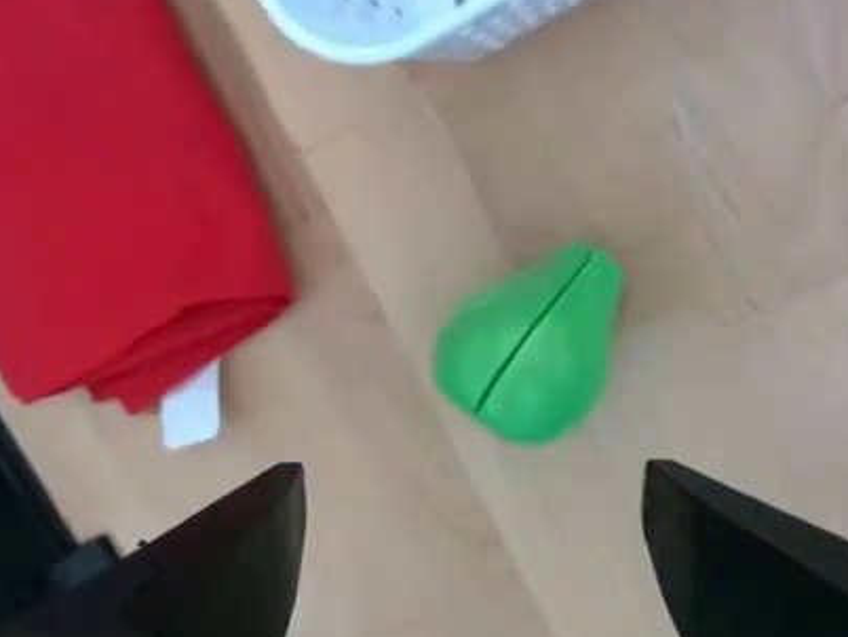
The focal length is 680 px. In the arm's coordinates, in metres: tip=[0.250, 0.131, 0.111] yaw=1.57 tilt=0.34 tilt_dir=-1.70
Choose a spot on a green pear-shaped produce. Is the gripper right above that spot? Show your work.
Green pear-shaped produce: at (526, 336)
Where the gripper would land: (545, 351)
Offset right in the picture ≈ -0.005 m
Offset up in the picture ≈ 0.003 m
Picture right, in the arm's axes = (cos(yaw), sin(yaw)) = (cos(1.57), sin(1.57)) = (0.001, 1.000)
Picture up, in the arm's axes = (-sin(yaw), cos(yaw)) = (-1.000, 0.001)
Move = offset right × picture right + offset up × picture up = -0.005 × (0.001, 1.000) + 0.003 × (-1.000, 0.001) = (-0.003, -0.005) m
Goal = tip + move = (0.250, 0.131) + (-0.003, -0.005) = (0.247, 0.126) m
Distance to move = √((-0.003)² + (-0.005)²) = 0.006 m
Lined up (within 0.02 m)? 0.006 < 0.02, so yes
